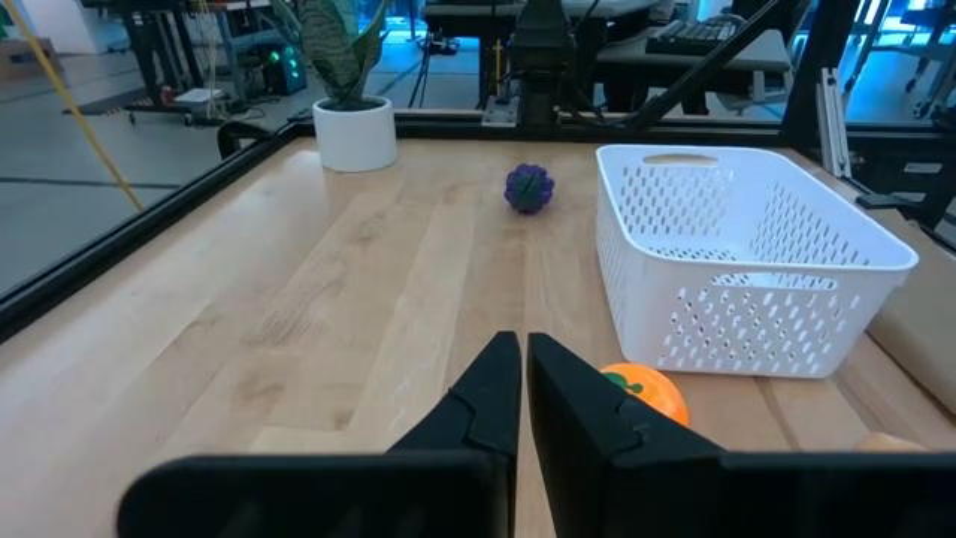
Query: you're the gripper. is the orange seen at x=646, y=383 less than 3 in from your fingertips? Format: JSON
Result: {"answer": false}
